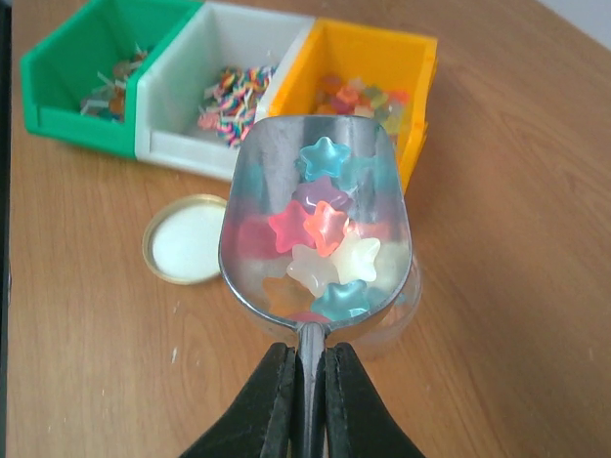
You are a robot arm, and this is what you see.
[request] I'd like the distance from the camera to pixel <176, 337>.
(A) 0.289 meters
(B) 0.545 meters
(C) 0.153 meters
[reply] A
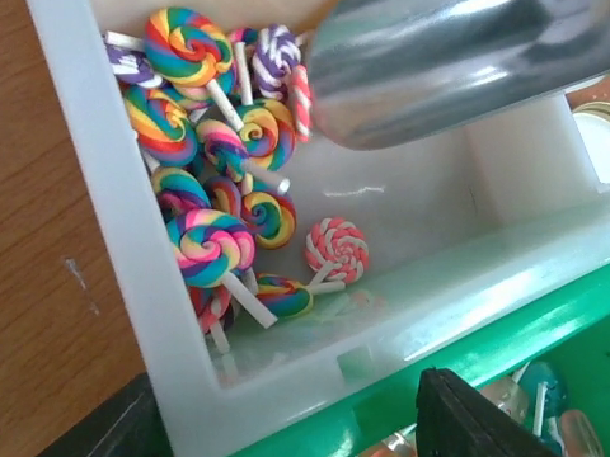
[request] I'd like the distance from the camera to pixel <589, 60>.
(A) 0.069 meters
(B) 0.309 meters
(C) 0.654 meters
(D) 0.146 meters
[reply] D
